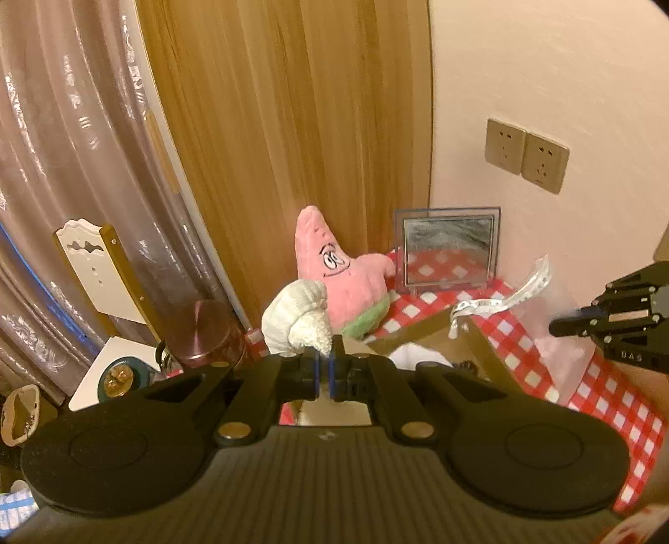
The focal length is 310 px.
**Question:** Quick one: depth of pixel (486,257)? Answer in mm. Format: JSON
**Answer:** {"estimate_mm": 573}

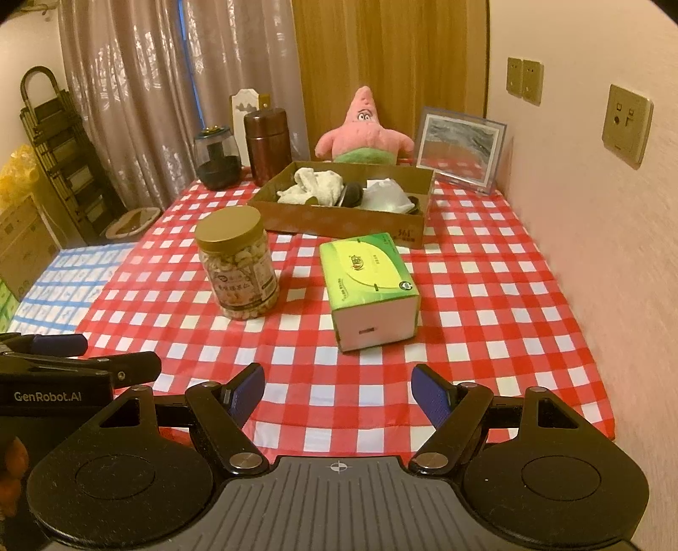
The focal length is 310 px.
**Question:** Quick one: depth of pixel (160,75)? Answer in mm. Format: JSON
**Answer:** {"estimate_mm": 1303}

